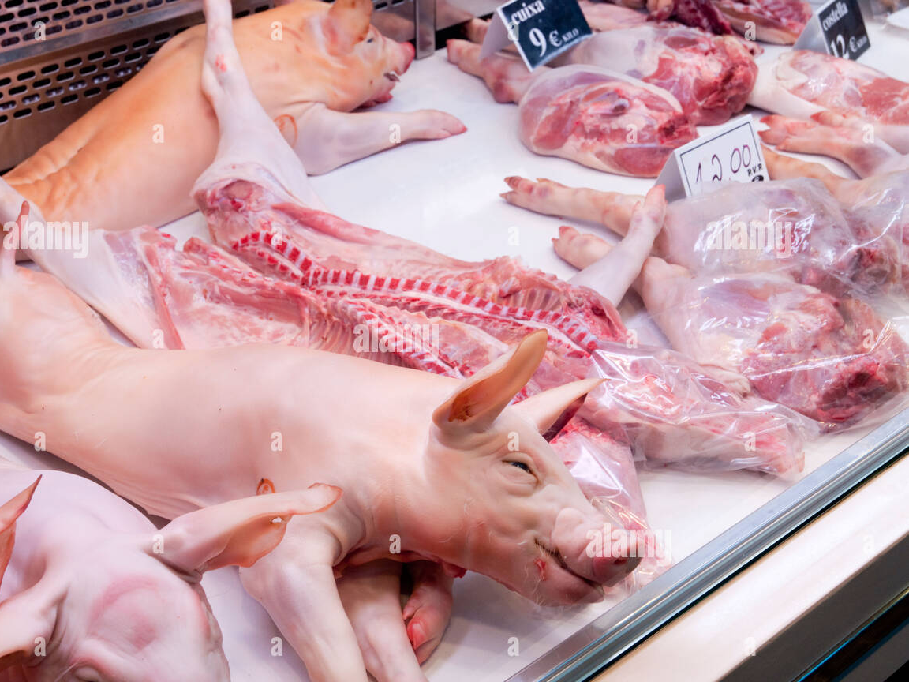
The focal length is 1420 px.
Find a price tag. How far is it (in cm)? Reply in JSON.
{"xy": [715, 160], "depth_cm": 131.1}
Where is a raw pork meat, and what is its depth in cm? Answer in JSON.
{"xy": [584, 111], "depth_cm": 142.7}
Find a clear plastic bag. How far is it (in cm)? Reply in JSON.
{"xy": [690, 413], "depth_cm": 106.6}
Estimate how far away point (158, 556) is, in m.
0.848
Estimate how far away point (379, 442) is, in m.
0.938
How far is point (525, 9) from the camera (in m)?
1.534
